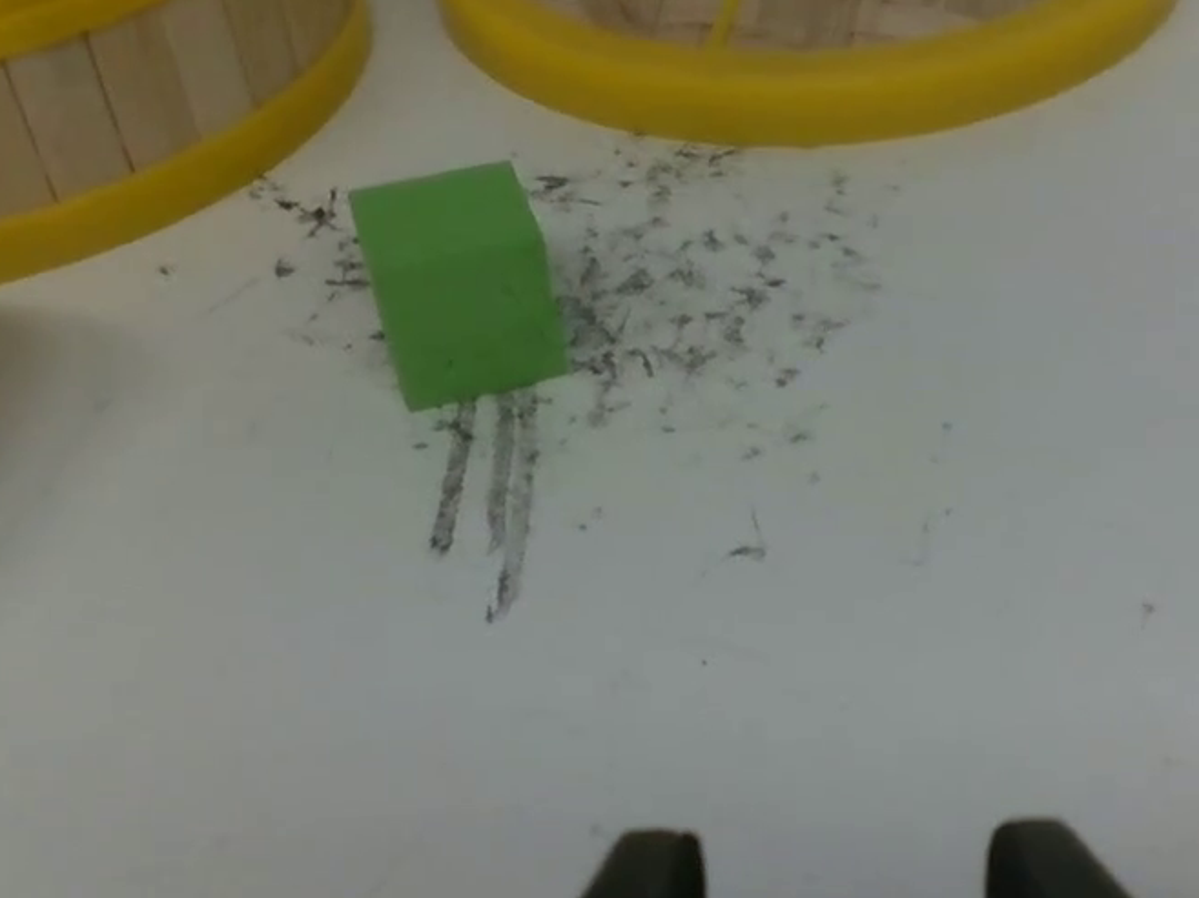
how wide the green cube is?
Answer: 35 mm
